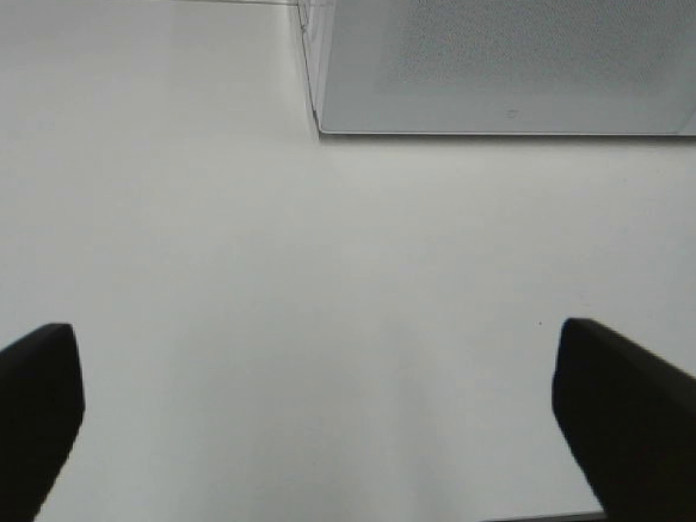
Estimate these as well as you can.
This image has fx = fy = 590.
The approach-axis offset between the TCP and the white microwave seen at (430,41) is 351mm.
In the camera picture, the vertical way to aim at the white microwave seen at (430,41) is up.
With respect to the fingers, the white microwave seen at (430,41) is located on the right.
